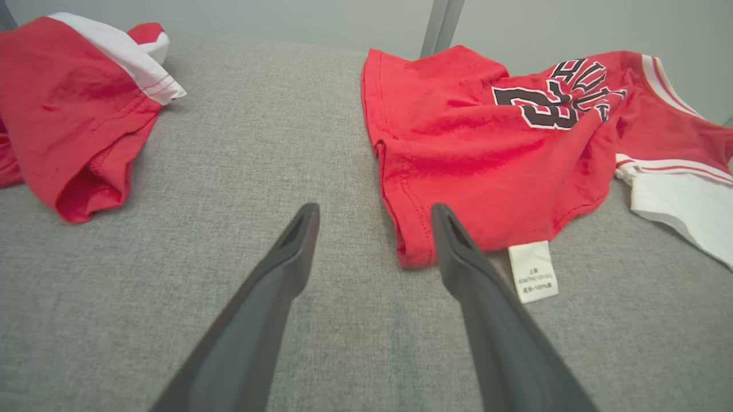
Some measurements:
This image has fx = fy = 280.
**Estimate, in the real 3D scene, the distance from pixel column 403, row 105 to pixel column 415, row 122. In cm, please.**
3.8 centimeters

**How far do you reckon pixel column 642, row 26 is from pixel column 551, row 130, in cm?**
73.2 centimeters

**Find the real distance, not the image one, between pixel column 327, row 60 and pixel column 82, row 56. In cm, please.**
21.9 centimeters

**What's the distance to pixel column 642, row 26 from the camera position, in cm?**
63.6 centimeters

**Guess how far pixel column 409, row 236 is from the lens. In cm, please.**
14.2 centimeters

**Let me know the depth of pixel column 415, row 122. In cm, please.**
22.5 centimeters

